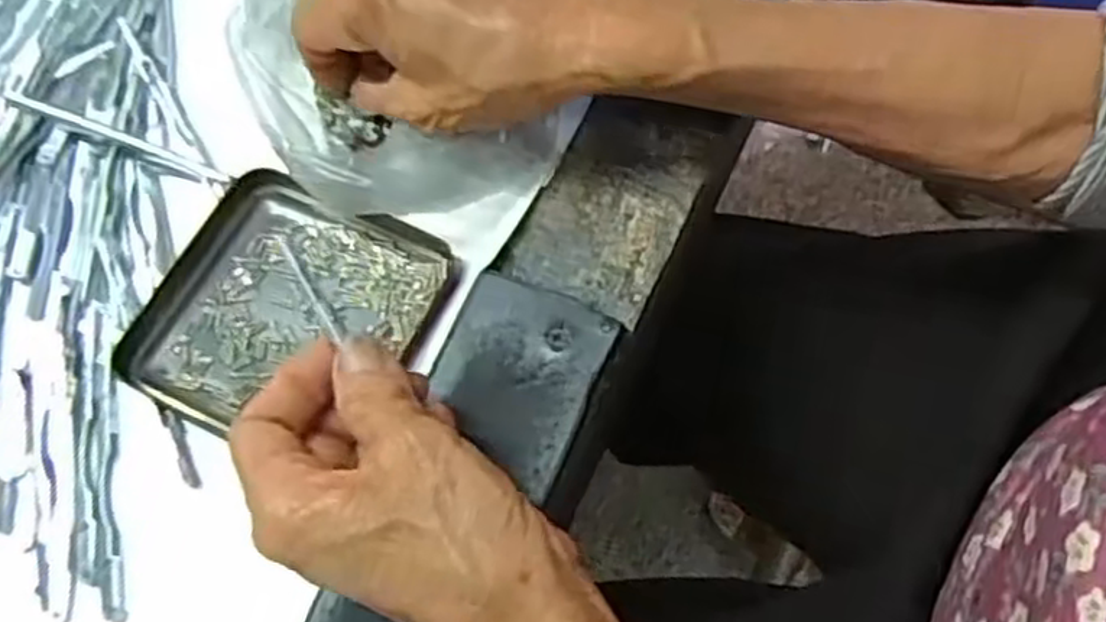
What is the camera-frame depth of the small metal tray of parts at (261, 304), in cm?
34.3
